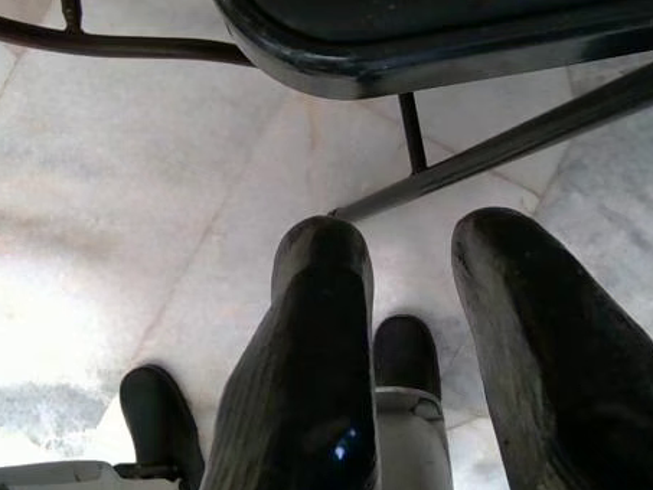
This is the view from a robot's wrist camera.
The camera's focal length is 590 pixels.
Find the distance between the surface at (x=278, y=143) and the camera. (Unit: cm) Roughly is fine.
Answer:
~67 cm
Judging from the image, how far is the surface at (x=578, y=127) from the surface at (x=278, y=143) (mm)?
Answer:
~392 mm
